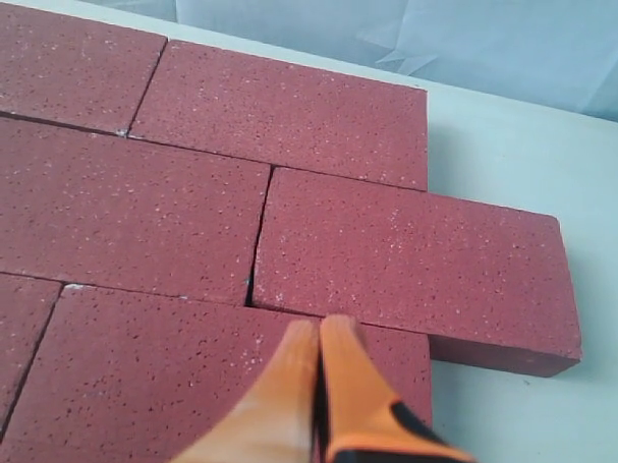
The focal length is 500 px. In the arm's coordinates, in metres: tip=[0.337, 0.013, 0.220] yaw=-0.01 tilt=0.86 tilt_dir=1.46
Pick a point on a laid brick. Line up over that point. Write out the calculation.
Laid brick: at (225, 102)
Going straight down, the gripper lands at: (276, 439)
Offset right in the picture ≈ -0.055 m
Offset up in the picture ≈ 0.256 m
Picture right, in the arm's axes = (cos(yaw), sin(yaw)) = (cos(-0.01), sin(-0.01)) = (1.000, -0.010)
Picture up, in the arm's axes = (-sin(yaw), cos(yaw)) = (0.010, 1.000)
Move = offset right × picture right + offset up × picture up = -0.055 × (1.000, -0.010) + 0.256 × (0.010, 1.000) = (-0.052, 0.257) m
Goal = tip + move = (0.337, 0.013) + (-0.052, 0.257) = (0.285, 0.270) m
Distance to move = √((-0.052)² + 0.257²) = 0.262 m
Lined up before the move (within 0.02 m)? 0.262 ≥ 0.02, so no
